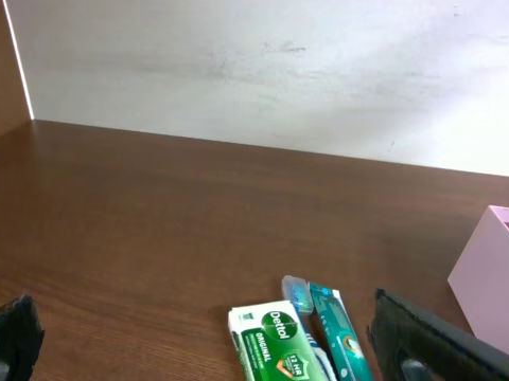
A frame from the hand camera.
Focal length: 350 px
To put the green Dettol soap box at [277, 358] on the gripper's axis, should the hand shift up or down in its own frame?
down

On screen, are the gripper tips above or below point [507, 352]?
above

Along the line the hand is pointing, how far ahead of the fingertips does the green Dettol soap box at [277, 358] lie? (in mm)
roughly 94 mm

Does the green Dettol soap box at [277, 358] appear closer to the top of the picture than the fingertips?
no

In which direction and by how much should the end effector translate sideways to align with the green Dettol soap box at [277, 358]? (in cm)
right 4.9 cm

